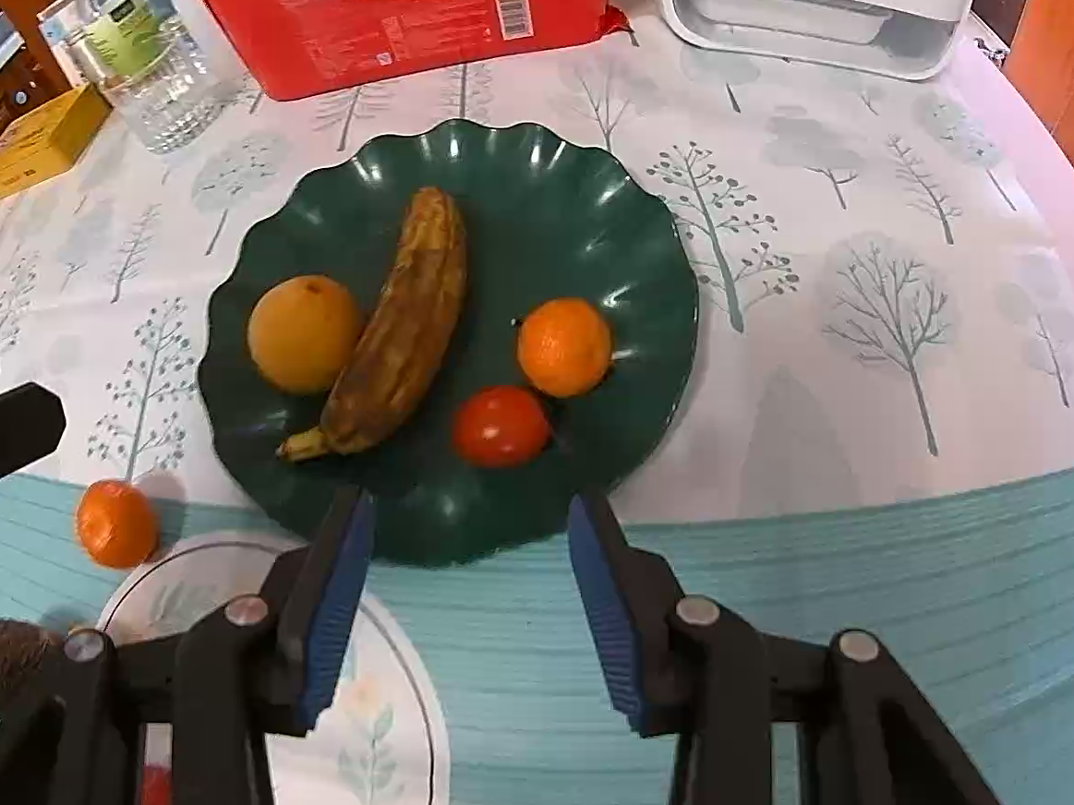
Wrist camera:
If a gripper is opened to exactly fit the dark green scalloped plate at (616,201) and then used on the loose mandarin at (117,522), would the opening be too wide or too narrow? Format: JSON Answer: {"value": "too wide"}
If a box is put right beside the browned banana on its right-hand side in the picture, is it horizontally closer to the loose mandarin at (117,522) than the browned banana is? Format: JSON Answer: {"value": "no"}
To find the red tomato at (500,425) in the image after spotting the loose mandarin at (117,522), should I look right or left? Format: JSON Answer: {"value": "right"}
